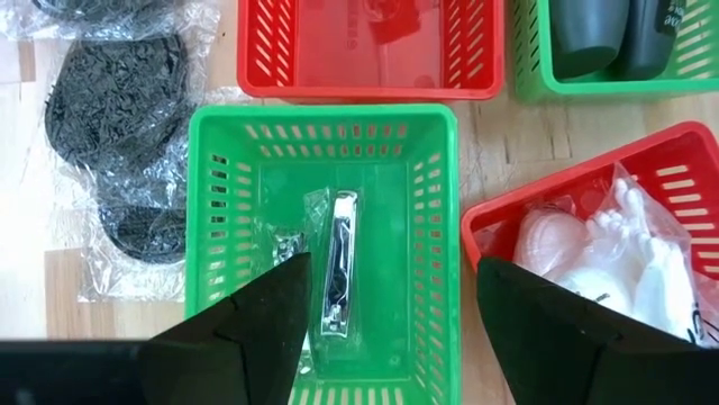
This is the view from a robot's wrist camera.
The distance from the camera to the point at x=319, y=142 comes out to 0.181 m.
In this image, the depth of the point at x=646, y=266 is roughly 0.123 m.
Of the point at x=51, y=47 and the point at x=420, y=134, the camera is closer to the point at x=420, y=134.
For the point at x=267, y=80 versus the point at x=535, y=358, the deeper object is the point at x=267, y=80.
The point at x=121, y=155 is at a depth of 0.196 m.
